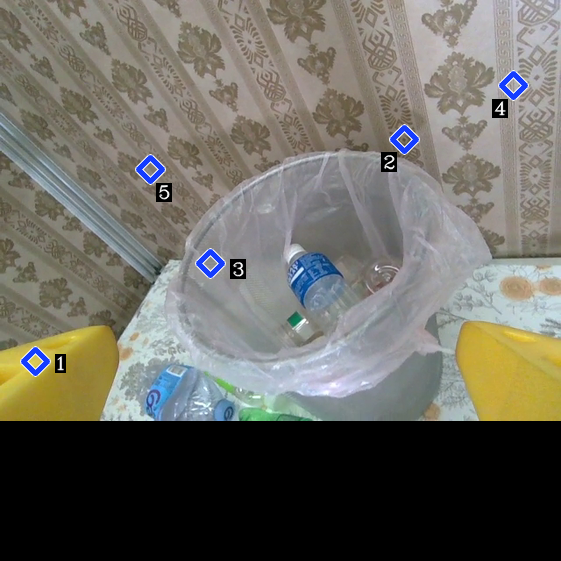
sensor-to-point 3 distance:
40.2 centimeters
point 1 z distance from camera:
7.0 centimeters
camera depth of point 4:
35.8 centimeters
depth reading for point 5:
65.1 centimeters
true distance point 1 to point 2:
44.6 centimeters
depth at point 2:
44.4 centimeters
